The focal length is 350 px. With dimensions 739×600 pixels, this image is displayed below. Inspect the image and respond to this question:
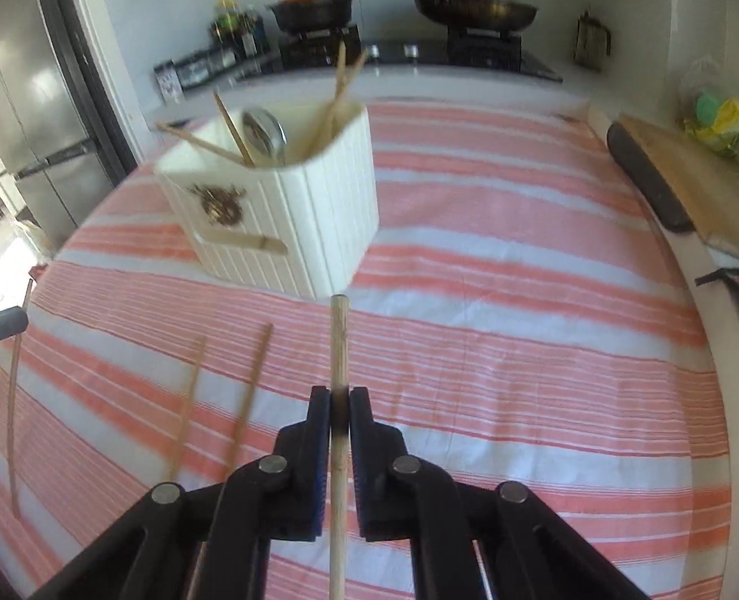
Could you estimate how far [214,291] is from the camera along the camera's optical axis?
304mm

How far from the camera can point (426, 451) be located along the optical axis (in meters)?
0.204

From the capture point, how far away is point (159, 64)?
2.007 ft

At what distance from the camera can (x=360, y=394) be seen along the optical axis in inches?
4.55

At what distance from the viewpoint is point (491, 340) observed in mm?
251

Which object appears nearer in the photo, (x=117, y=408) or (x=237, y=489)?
(x=237, y=489)

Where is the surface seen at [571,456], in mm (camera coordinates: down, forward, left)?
(103, 187, -138)

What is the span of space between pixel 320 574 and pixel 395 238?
0.283 m

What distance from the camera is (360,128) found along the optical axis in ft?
0.801

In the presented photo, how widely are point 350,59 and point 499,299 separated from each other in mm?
696

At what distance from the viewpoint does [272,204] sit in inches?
8.49

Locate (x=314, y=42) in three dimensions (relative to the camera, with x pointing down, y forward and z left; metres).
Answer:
(-0.684, 0.724, 0.128)

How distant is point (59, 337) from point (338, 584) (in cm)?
39.8

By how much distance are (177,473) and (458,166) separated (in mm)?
436

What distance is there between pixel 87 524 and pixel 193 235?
27.1cm

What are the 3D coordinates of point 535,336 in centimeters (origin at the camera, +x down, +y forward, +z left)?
(2.8, 24.9, -13.0)

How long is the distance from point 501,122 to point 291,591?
0.651 meters

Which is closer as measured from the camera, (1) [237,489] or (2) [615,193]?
(1) [237,489]

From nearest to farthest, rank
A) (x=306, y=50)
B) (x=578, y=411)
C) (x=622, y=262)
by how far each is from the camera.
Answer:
(x=578, y=411), (x=622, y=262), (x=306, y=50)

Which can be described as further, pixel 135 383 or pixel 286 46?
pixel 286 46

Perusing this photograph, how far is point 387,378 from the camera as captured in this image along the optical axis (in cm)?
24.0

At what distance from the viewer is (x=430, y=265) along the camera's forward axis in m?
0.302

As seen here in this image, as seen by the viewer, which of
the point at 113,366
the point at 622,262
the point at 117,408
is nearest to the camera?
the point at 117,408
